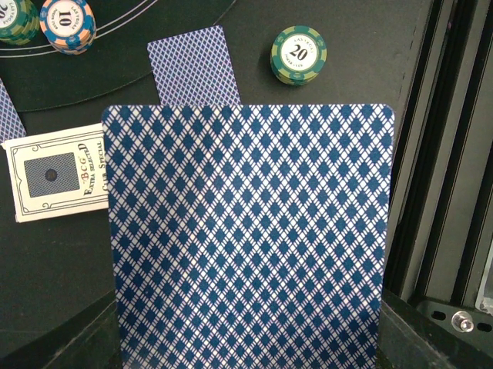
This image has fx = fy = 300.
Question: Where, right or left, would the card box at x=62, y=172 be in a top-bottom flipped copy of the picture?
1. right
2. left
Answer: 2

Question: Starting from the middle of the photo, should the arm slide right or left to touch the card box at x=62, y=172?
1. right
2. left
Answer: 2

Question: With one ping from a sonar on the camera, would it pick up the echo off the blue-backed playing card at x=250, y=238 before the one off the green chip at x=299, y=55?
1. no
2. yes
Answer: 2

